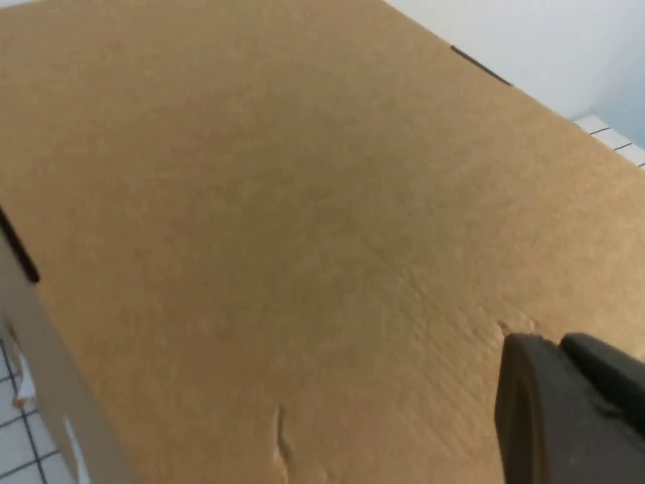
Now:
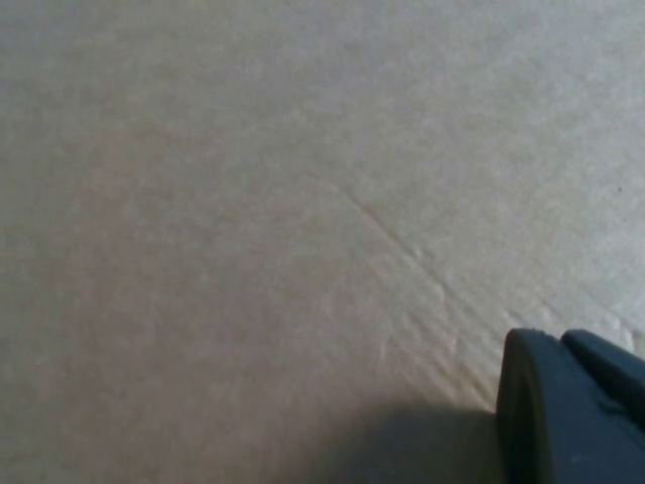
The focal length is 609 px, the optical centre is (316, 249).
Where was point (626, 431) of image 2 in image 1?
on the gripper
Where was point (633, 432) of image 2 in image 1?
on the gripper
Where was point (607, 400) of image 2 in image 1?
on the gripper
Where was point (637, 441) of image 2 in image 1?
on the gripper
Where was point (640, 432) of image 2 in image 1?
on the gripper
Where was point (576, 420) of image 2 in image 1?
on the gripper
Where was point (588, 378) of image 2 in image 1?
on the gripper
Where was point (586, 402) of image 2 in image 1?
on the gripper
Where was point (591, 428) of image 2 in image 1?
on the gripper
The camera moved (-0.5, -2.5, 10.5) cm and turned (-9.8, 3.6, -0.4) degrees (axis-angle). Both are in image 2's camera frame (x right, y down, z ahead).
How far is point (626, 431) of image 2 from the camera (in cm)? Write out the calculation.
Same point in image 1: it moves with the camera, so can't triangulate
Depth by eye ≈ 8.0 cm
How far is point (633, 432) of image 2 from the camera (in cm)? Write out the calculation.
Same point in image 1: it moves with the camera, so can't triangulate
Depth by eye ≈ 8.0 cm
